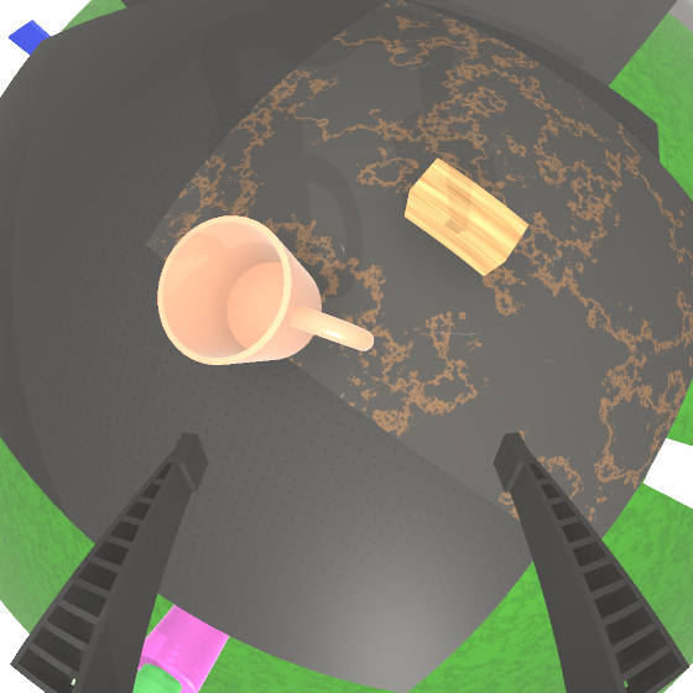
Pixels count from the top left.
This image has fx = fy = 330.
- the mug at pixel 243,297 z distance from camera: 20.6 cm
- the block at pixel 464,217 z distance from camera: 16.1 cm
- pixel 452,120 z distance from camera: 19.8 cm
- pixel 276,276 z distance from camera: 20.4 cm
